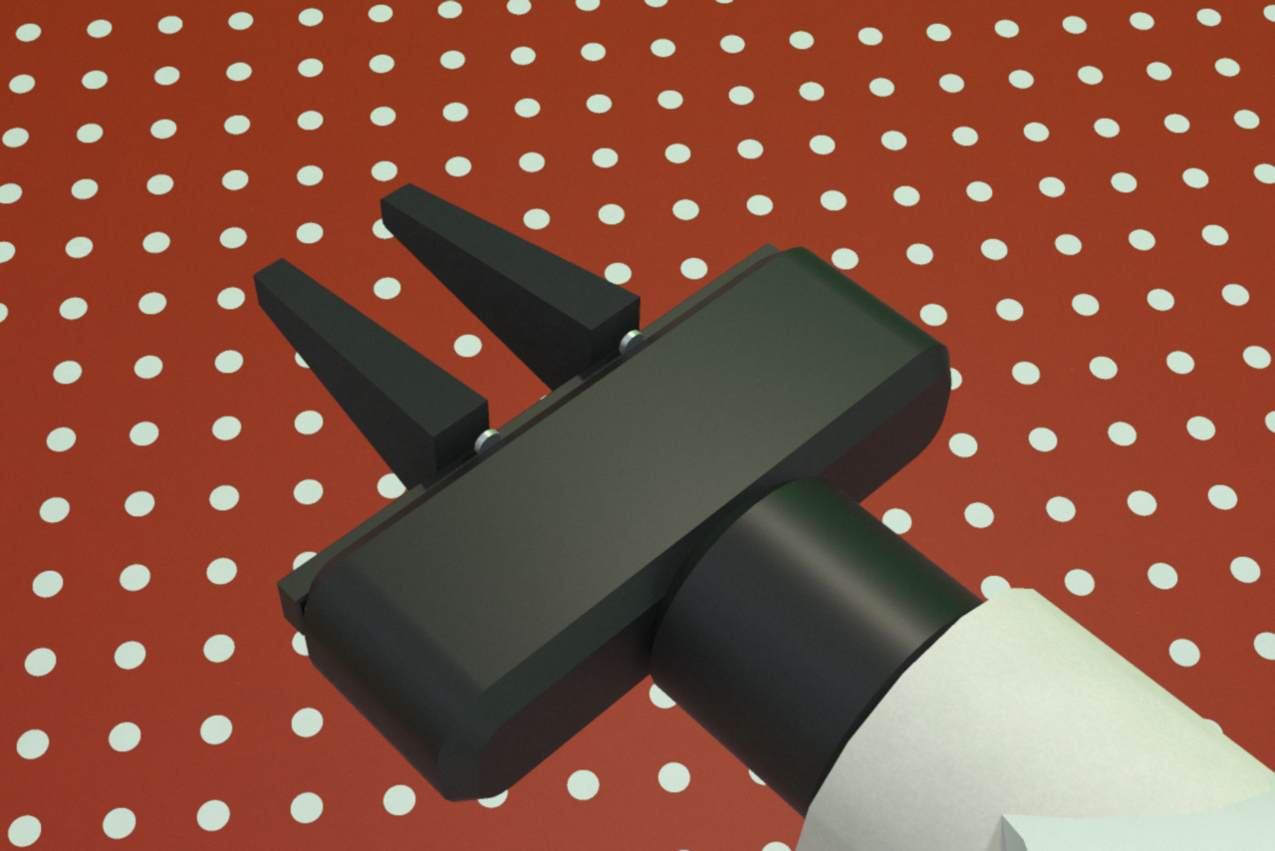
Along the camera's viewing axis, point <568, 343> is 0.3 metres out.
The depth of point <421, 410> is 0.3 metres.
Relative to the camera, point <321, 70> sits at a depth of 1.4 metres.
